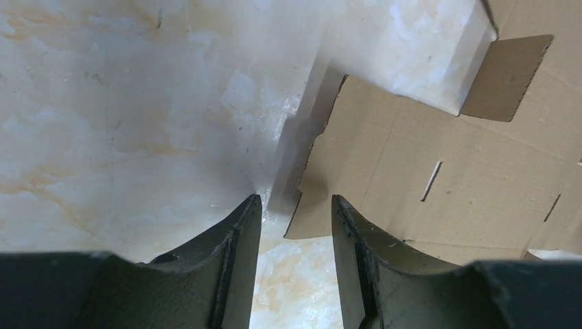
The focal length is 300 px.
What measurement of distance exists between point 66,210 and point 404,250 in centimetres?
13.2

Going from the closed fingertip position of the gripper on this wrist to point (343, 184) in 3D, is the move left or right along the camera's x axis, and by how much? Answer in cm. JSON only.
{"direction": "right", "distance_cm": 2.7}

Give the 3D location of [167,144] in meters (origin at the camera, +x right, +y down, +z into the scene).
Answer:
(-0.056, -0.009, 0.128)

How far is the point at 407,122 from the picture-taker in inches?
6.85

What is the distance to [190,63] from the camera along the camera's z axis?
12.0cm

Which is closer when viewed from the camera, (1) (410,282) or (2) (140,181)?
(1) (410,282)

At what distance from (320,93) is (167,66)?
0.070m

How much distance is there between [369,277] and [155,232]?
0.360 ft

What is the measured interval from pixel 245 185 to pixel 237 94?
0.045 meters

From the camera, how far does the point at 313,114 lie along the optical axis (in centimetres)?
15.0

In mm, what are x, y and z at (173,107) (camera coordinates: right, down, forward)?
(-51, -24, 124)

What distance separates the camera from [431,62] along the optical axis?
6.55 inches

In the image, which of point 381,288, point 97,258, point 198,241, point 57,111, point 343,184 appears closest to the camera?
point 97,258

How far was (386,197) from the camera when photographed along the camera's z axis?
190 millimetres

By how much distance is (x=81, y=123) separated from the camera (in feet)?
0.372

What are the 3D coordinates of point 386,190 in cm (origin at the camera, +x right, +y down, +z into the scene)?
(5.7, 1.7, 18.7)

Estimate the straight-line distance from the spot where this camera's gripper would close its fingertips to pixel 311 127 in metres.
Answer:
0.039

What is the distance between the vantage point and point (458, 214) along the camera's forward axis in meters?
0.227

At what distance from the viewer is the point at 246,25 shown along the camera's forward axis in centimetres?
12.3

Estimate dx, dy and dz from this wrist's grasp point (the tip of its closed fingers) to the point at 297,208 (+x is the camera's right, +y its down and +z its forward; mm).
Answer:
(1, 4, 13)

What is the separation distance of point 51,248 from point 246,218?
0.089m

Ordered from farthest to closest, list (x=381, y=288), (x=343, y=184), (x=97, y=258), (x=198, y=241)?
1. (x=343, y=184)
2. (x=198, y=241)
3. (x=381, y=288)
4. (x=97, y=258)

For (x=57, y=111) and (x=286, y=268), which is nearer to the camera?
(x=57, y=111)

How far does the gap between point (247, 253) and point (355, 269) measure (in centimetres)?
4.0

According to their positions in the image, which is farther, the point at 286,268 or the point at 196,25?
the point at 286,268

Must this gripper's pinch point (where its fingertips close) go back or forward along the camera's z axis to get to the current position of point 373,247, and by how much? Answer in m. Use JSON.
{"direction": "back", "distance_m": 0.067}

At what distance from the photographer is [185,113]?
0.127 metres
